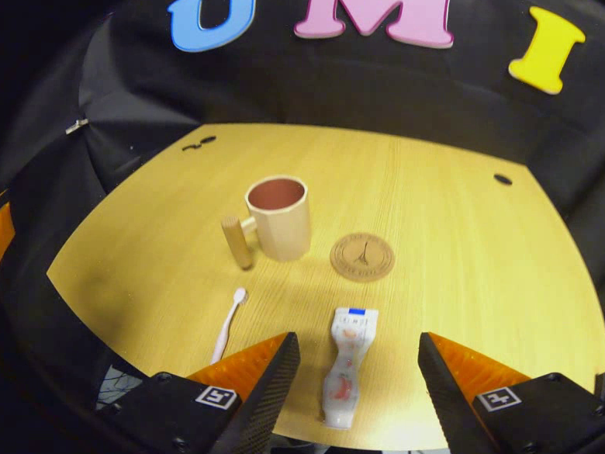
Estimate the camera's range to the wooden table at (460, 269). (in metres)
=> 0.291 m
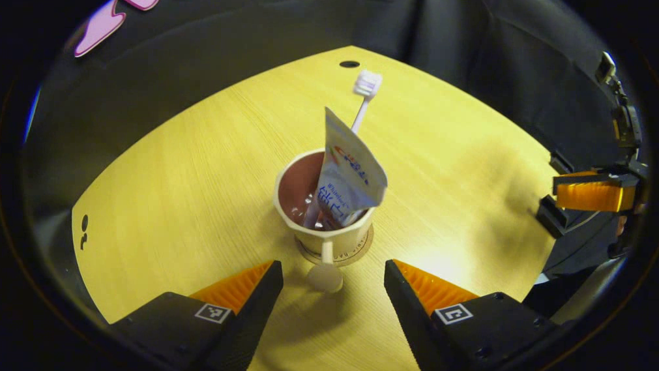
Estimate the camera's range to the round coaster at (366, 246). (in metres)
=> 0.217 m
